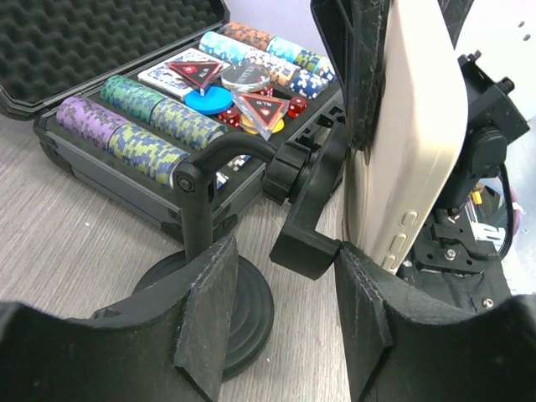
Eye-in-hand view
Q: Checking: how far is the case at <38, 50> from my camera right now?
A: around 370 millimeters
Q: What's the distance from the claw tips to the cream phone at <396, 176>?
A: around 69 millimeters
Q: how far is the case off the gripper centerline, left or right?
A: 257 millimeters to the left
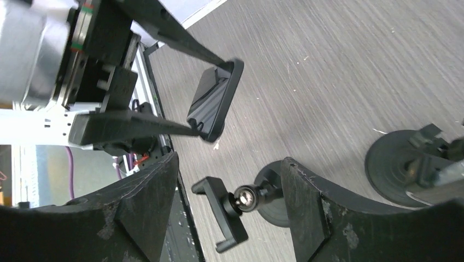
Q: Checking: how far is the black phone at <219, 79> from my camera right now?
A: around 197 millimeters
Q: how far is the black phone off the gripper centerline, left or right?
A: 9 millimeters to the left
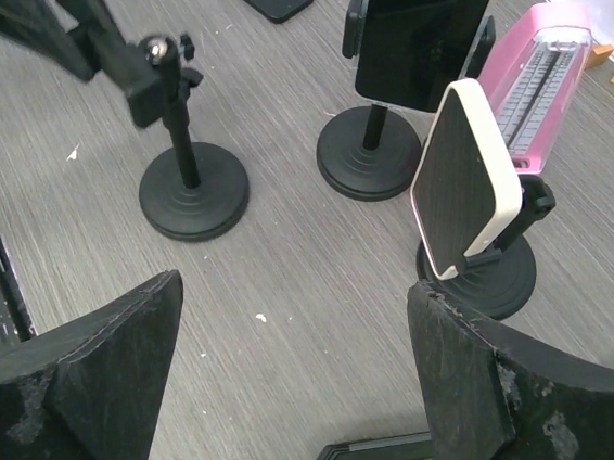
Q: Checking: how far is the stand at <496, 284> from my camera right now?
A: around 437 millimeters
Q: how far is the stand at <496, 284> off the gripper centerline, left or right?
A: 184 millimeters to the right
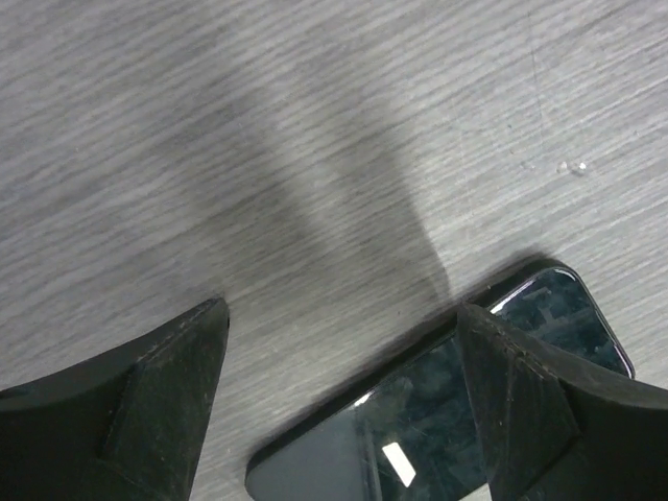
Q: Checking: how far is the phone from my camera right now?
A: around 173 millimeters
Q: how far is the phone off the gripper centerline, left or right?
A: 17 millimeters to the right
